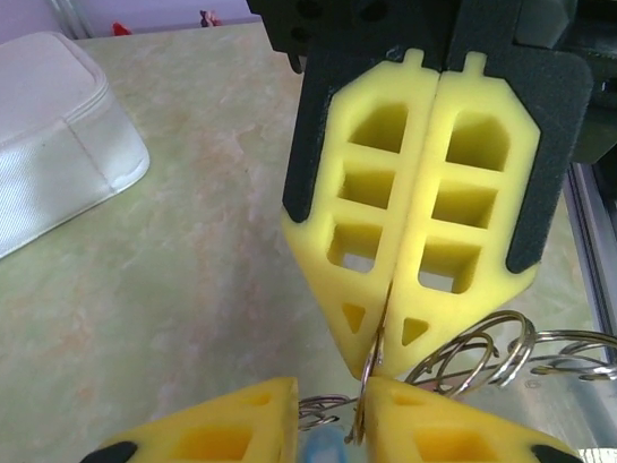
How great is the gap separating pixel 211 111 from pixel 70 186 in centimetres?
17.6

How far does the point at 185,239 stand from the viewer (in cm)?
37.5

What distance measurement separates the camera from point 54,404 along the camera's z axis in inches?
11.56

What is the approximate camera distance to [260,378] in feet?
0.909

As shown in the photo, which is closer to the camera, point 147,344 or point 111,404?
point 111,404

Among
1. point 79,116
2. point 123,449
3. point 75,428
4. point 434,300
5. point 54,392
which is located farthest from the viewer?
point 79,116

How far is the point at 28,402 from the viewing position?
298 millimetres

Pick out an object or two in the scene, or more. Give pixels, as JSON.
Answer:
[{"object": "thin keyring", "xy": [376, 359]}]

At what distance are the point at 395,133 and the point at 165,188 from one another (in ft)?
1.215

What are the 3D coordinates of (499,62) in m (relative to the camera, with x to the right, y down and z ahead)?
(0.035, -0.030, 0.079)

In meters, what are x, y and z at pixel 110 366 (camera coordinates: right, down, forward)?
(-0.134, 0.091, 0.305)

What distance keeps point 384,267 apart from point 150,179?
1.309 ft

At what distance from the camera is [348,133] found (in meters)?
0.088

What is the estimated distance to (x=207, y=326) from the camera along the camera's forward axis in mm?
311

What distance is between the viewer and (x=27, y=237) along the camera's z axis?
1.326 feet

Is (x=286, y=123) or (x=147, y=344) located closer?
(x=147, y=344)

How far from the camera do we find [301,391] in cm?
26.6

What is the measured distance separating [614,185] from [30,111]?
46.9 cm
